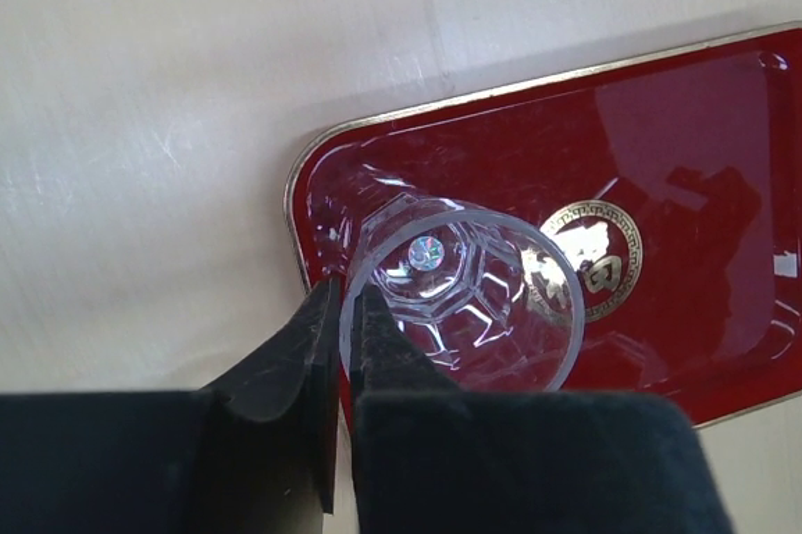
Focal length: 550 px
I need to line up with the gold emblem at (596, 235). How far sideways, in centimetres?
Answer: Best guess: 10.2 centimetres to the right.
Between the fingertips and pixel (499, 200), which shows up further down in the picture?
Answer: In the picture, the fingertips appear further down.
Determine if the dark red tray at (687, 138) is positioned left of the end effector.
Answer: no
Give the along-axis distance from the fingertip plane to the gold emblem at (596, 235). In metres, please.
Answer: 0.062 metres forward.
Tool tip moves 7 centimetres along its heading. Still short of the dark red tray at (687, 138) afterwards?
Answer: yes
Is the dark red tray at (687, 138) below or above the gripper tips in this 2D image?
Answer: The dark red tray at (687, 138) appears above the gripper tips in the 2D image.
